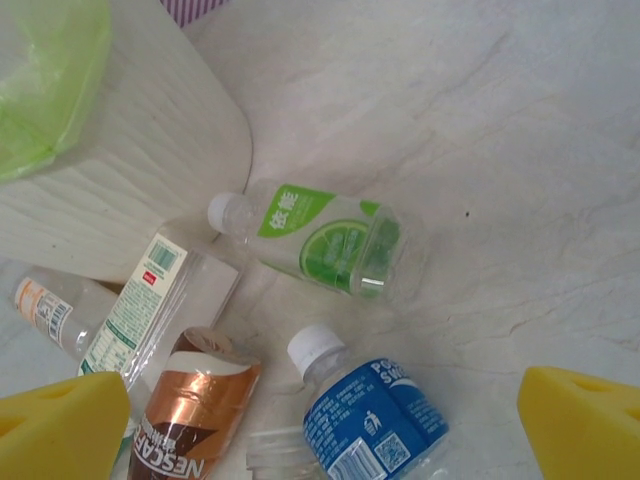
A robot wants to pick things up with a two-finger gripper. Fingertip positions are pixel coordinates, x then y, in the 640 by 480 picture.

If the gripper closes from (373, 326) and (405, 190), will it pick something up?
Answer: No

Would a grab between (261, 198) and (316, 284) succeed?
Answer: No

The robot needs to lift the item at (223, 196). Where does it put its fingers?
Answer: [[284, 302], [324, 182]]

